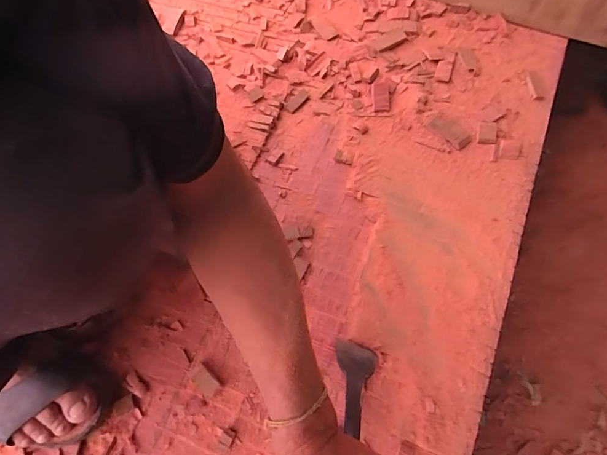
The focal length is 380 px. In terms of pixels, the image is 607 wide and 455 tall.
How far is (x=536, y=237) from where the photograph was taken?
1545 mm

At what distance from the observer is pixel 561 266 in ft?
4.826

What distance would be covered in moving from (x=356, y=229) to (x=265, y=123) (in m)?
0.222

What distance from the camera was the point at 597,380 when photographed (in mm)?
1289

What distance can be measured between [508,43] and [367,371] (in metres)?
0.595

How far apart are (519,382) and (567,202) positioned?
0.787 metres

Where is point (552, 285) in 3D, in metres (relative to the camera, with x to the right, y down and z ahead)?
(0.966, 0.225, 1.449)

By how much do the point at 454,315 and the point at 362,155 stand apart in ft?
0.842

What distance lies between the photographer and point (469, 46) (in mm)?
645

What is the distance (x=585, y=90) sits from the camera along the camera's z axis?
68.16 inches

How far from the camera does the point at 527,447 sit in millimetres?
1234

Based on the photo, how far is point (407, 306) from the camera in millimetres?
481

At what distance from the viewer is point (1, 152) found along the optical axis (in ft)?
0.419

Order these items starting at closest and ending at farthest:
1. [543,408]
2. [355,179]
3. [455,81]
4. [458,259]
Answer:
[458,259]
[355,179]
[455,81]
[543,408]

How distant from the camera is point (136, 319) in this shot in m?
0.493

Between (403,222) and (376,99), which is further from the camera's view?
(376,99)

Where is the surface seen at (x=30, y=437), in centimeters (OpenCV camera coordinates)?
(-29.6, 22.8, 42.1)

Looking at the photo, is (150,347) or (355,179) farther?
(355,179)

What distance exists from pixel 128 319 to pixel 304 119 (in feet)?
1.259

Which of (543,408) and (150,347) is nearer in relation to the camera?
(150,347)

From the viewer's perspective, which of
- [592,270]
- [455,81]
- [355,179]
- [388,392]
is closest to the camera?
[388,392]

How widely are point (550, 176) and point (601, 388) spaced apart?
2.819ft

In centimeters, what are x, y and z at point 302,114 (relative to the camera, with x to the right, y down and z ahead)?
(-0.1, -18.1, 60.5)
